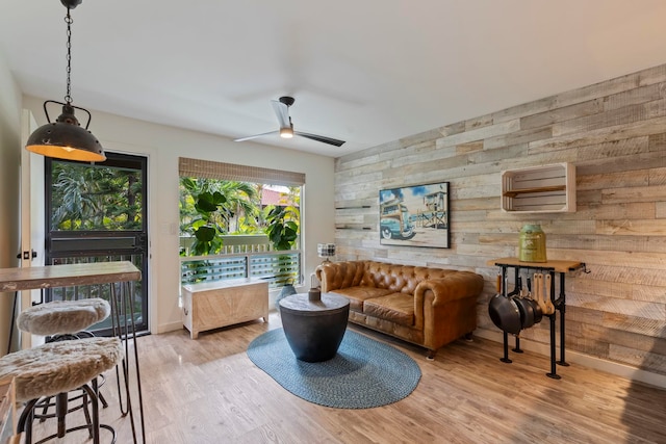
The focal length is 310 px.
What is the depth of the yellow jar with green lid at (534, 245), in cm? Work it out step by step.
Edge pixels: (533, 223), (533, 262)
Actual size ≈ 35.3 cm
Apparent size = 262 - 223 = 39 px
Distance = focal length × actual size / apparent size = 310 × 35.3 / 39 = 280.6 cm
